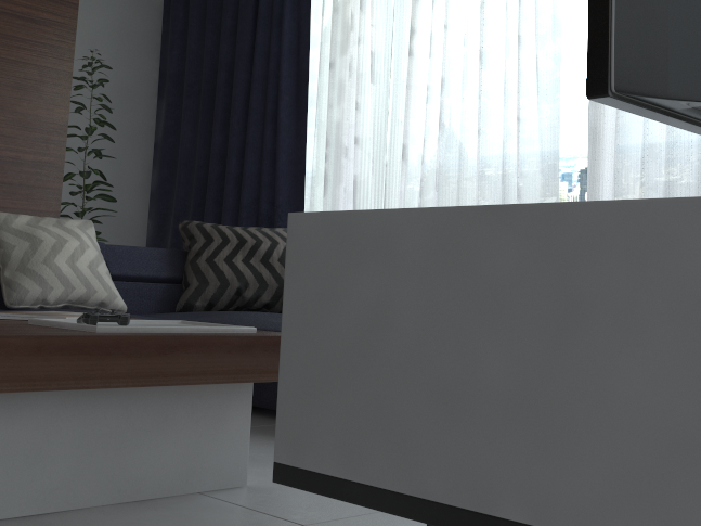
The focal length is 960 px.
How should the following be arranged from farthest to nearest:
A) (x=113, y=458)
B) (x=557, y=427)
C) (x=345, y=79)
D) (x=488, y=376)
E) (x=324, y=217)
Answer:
(x=345, y=79) → (x=113, y=458) → (x=324, y=217) → (x=488, y=376) → (x=557, y=427)

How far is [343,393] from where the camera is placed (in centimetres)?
69

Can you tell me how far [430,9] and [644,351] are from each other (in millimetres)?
4685

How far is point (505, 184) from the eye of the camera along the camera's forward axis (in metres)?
4.52

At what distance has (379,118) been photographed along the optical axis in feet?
17.0

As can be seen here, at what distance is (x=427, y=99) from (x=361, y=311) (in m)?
4.33

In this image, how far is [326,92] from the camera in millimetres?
5535

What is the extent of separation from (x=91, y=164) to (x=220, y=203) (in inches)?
37.9

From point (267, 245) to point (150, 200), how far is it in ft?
7.90

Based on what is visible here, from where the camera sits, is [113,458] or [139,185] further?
[139,185]

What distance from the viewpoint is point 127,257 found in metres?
4.32

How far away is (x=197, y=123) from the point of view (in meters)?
6.33

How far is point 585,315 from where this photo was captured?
55 cm

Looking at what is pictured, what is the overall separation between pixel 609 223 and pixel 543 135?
3946 mm

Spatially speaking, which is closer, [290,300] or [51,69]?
[290,300]

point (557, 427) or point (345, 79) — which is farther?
point (345, 79)

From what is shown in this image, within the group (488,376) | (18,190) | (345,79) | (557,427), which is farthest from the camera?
(345,79)

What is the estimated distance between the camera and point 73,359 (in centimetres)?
182

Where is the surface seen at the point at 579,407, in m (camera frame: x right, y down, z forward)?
(0.13, 0.08, 0.55)

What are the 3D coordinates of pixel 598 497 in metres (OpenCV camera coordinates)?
(0.14, 0.13, 0.54)

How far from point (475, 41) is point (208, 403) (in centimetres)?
310

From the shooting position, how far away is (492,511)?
0.59 meters

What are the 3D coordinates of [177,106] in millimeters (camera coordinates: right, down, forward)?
(-1186, -1067, 6510)
